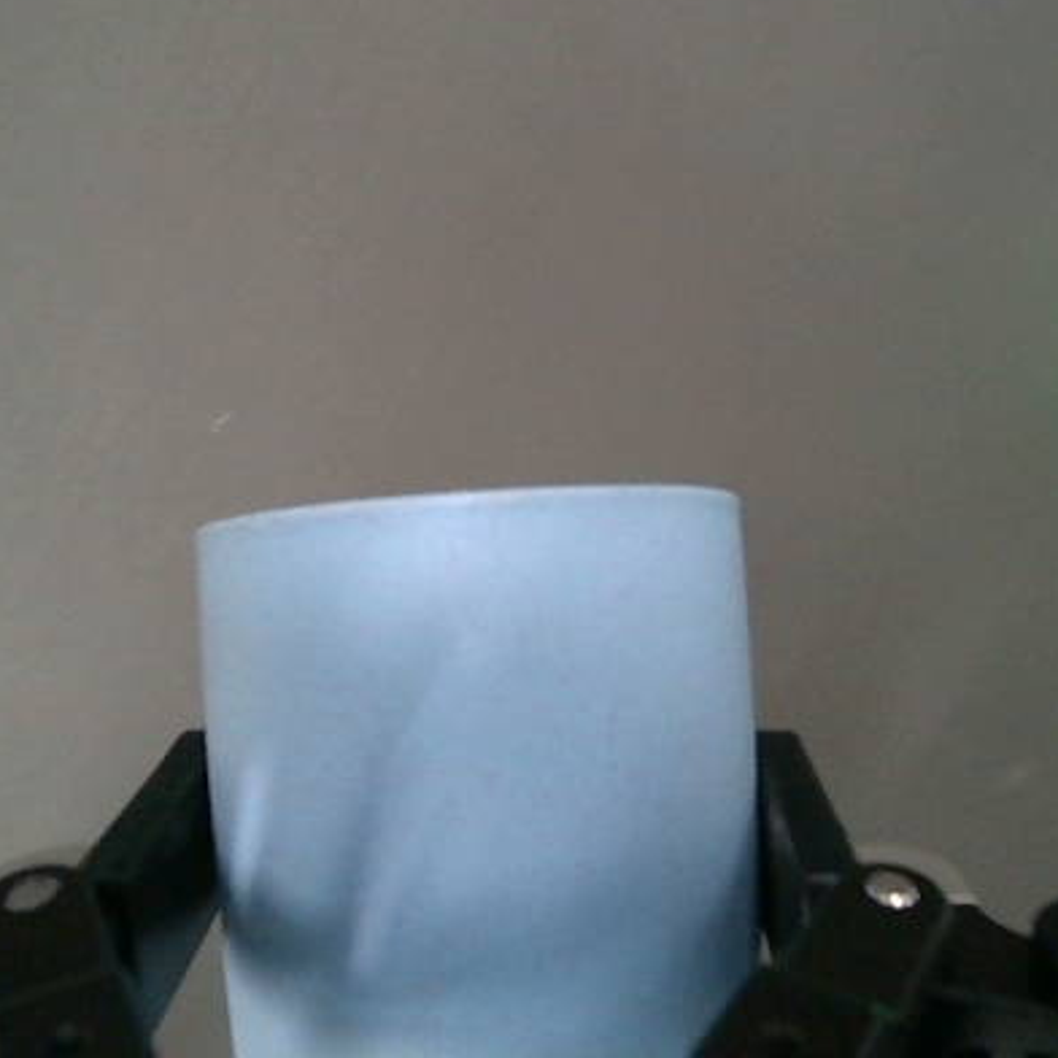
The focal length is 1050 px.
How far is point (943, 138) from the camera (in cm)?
53.7
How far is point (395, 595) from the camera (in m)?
0.113
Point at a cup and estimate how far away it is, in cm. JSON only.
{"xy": [481, 694], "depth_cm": 11.2}
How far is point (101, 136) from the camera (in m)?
0.513
